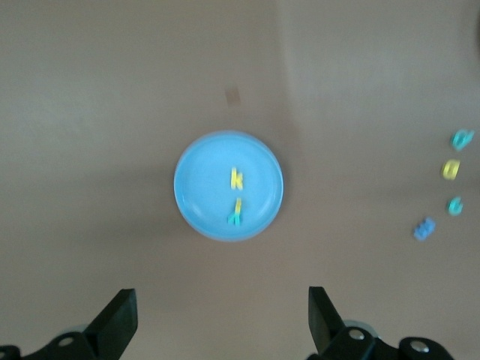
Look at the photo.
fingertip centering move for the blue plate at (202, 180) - 64 mm left, 34 mm up
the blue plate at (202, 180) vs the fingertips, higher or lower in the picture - higher
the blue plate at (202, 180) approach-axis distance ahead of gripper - 384 mm
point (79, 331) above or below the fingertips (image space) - below
